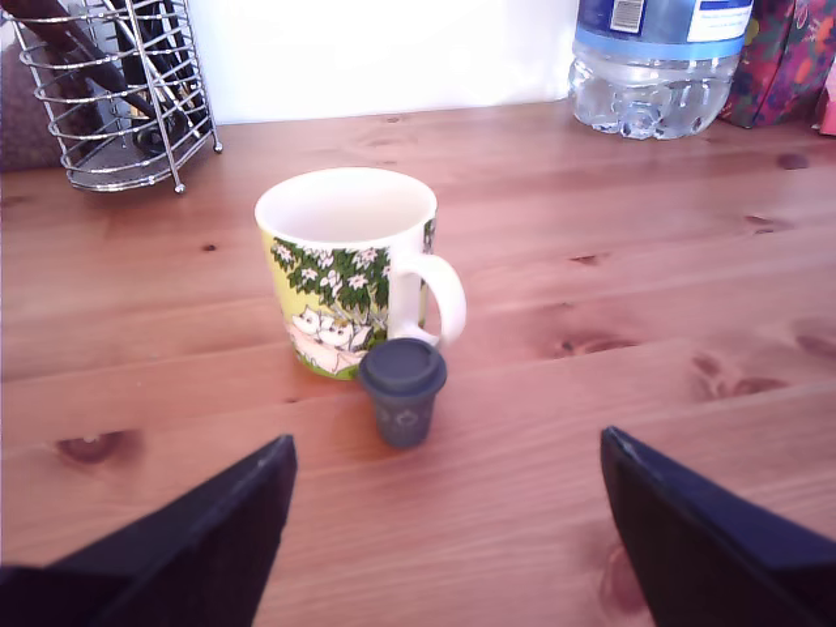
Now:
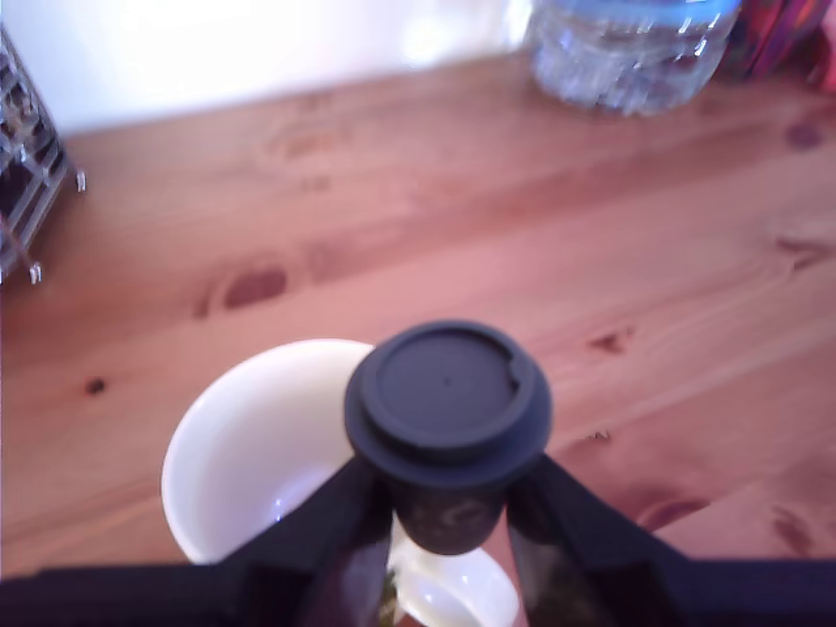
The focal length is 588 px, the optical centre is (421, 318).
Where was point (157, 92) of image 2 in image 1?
[280, 102]
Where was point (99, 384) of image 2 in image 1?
[211, 247]
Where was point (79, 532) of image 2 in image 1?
[183, 311]
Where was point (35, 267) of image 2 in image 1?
[180, 185]
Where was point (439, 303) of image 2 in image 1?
[462, 228]
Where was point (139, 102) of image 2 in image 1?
[266, 108]
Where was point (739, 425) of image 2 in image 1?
[680, 309]
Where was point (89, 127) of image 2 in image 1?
[228, 123]
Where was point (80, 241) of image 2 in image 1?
[211, 178]
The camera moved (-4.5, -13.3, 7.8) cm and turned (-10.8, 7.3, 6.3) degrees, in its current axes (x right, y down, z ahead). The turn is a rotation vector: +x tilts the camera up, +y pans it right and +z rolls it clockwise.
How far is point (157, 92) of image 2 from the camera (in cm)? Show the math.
Match in image 1: (280, 102)
Lens distortion: small
With the camera's turn undone = (280, 102) rotated by (10.8, -7.3, -6.3) degrees = (147, -24)
Disparity in y = -24 - 92 = -116 px
Pixels from centre = -24 - 318 = -342 px
Depth = (focal length * move down - pixels from centre * move ahead) / disparity = (588 * (-13.3) - (-342) * 7.8) / (-116) = (-7820.4 - (-2667.6)) / (-116) = -5152.8 / (-116) = 44.4 cm
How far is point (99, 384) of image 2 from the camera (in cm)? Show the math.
Match in image 1: (211, 247)
Lens distortion: small
With the camera's turn undone = (211, 247) rotated by (10.8, -7.3, -6.3) degrees = (98, 154)
Disparity in y = 154 - 384 = -230 px
Pixels from centre = 154 - 318 = -164 px
Depth = (focal length * move down - pixels from centre * move ahead) / disparity = (588 * (-13.3) - (-164) * 7.8) / (-230) = (-7820.4 - (-1279.2)) / (-230) = -6541.2 / (-230) = 28.4 cm
